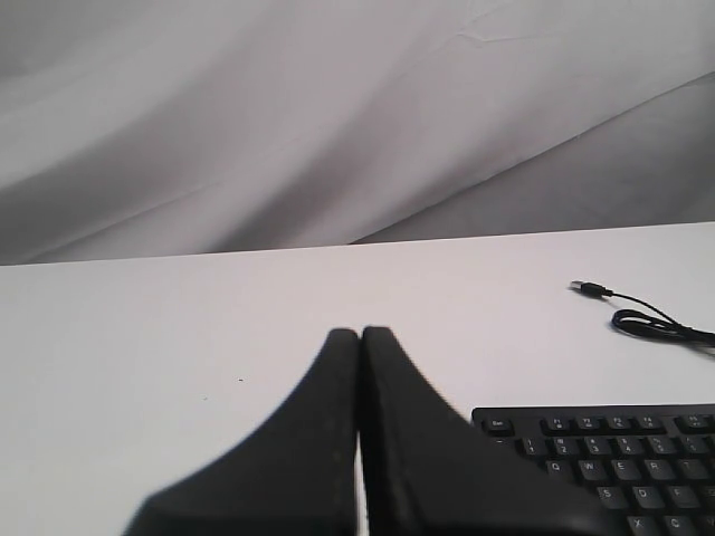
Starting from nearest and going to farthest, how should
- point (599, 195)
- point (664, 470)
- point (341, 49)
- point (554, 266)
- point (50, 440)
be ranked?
1. point (664, 470)
2. point (50, 440)
3. point (554, 266)
4. point (341, 49)
5. point (599, 195)

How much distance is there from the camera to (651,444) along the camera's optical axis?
296 mm

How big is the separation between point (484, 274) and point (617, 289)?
111 millimetres

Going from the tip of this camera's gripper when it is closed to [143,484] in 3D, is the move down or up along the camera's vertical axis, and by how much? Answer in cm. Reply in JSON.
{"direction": "down", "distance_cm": 12.7}

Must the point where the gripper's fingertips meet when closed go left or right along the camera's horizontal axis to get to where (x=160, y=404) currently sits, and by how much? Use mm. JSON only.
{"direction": "left", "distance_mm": 152}

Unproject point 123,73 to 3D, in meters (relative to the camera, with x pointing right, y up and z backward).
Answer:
(-0.272, 0.200, -0.651)

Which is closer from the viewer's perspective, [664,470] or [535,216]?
[664,470]

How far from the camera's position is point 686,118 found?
646mm

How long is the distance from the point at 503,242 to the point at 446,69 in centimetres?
21.5

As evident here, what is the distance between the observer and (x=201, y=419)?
40.8 cm

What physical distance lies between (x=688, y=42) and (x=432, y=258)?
369mm

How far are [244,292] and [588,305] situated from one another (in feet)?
1.038

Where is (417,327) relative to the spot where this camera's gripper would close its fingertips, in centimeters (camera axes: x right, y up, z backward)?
(5.0, -3.9, -34.0)

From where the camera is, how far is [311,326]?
0.486 metres

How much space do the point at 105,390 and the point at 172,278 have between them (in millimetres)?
159

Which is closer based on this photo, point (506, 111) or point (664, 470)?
point (664, 470)

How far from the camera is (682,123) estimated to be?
0.649m

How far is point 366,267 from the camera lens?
0.555 metres

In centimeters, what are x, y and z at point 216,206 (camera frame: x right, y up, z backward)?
(-18.7, 5.0, -73.9)

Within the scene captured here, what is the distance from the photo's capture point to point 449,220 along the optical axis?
0.751 metres

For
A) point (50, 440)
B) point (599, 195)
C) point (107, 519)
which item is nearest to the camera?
point (107, 519)

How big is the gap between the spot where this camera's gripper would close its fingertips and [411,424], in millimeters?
45

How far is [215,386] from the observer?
43.7 centimetres

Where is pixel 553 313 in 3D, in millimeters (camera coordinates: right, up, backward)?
(161, -57, -450)

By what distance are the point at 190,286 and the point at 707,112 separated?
0.612 meters

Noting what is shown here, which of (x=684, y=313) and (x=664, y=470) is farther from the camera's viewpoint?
(x=684, y=313)

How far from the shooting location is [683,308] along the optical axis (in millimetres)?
432
